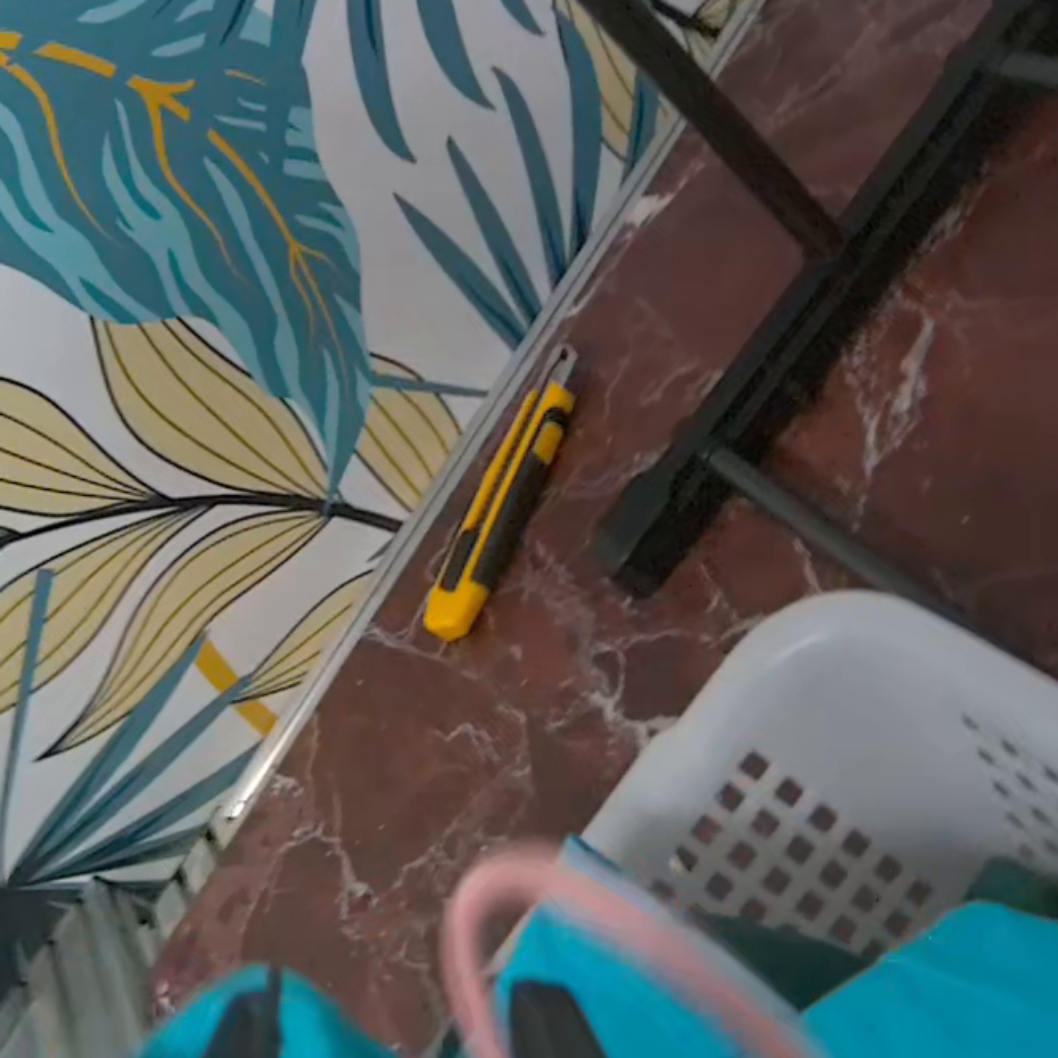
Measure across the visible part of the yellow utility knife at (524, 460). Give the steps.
Physical size ~ 15.7 cm
Edges: (441, 637), (574, 354)
Size in pixels = sqrt((574 - 441)**2 + (637 - 354)**2) = 313 px
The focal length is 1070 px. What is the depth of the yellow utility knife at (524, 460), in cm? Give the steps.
Depth = focal length * physical size / size in pixels = 1070 * 15.7 / 313 = 53.7 cm
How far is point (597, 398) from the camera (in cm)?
55.6
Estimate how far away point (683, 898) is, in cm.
29.2
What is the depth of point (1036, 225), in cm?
41.6
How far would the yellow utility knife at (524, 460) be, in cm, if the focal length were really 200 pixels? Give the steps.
Depth = focal length * physical size / size in pixels = 200 * 15.7 / 313 = 10.0 cm
